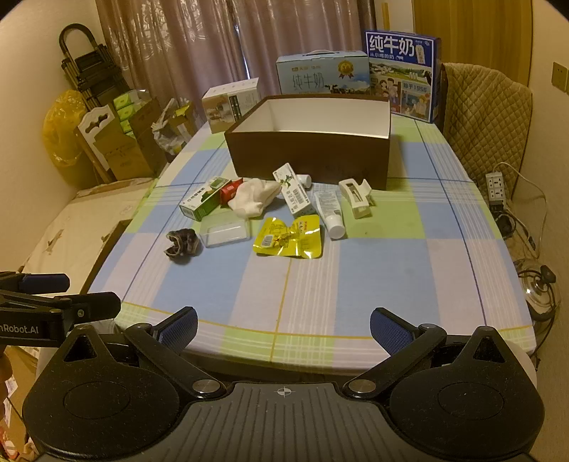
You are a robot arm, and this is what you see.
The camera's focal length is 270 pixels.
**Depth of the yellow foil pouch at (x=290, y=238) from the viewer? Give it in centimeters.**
It's roughly 43.0 cm from the lens.

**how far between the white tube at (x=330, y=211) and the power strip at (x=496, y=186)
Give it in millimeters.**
Around 811 mm, point to point.

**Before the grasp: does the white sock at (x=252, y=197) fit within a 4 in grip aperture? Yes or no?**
Yes.

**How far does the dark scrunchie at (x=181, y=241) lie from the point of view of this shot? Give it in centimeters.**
I'd estimate 43.9 cm.

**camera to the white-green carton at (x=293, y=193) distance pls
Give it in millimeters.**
476 mm.

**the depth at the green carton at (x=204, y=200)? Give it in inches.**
Around 20.4 in.

